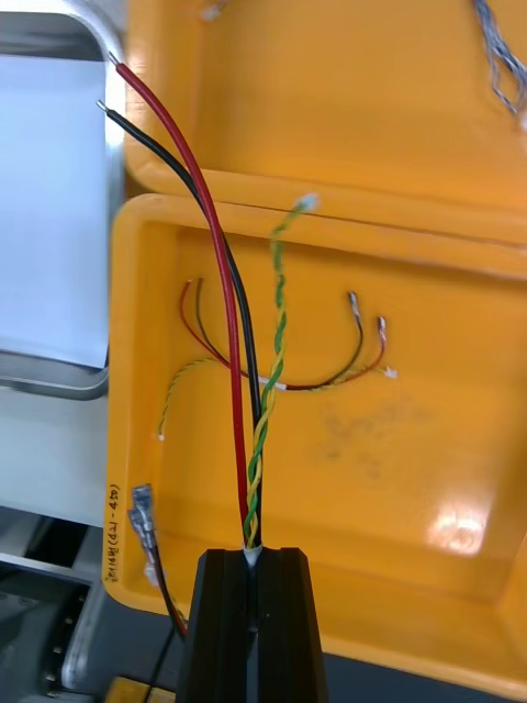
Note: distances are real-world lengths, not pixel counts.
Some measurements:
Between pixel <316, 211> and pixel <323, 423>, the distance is 6.7 inches.
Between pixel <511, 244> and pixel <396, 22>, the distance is 5.9 inches.
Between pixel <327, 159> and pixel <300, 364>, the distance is 5.6 inches.
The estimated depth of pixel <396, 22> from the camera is 9.9 inches.
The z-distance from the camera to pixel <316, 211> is 9.1 inches.
